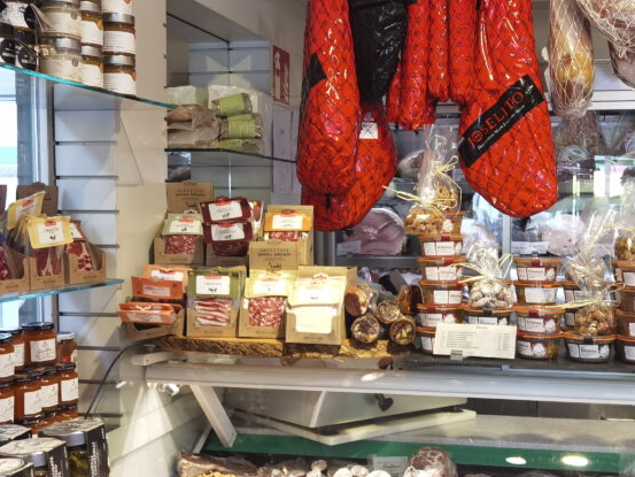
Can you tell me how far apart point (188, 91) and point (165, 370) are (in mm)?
1167

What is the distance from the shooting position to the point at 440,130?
369cm

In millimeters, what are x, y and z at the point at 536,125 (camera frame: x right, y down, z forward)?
(755, -388, 3143)

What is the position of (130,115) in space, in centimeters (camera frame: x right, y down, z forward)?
(-60, -39, 307)

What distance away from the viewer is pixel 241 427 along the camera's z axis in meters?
2.96

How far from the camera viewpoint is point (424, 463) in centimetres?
268

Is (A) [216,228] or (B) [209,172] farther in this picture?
(B) [209,172]

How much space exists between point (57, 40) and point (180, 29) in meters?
1.49

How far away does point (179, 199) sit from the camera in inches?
131

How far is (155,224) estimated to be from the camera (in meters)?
3.24

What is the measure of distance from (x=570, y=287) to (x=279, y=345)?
33.7 inches

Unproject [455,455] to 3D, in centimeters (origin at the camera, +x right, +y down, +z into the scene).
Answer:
(41, 64, 269)

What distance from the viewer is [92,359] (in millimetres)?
2965

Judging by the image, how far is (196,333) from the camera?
2.88m

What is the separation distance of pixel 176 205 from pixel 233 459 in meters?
0.93

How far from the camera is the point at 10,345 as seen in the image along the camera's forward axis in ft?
7.54

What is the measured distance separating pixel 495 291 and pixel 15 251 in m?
1.29

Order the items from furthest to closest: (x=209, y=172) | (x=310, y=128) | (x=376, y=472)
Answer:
(x=209, y=172)
(x=310, y=128)
(x=376, y=472)

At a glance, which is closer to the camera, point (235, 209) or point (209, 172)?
point (235, 209)

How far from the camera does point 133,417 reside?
9.35 feet

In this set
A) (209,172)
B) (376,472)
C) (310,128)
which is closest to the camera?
(376,472)

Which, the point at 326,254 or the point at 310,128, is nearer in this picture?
the point at 310,128

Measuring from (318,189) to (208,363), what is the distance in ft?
2.76
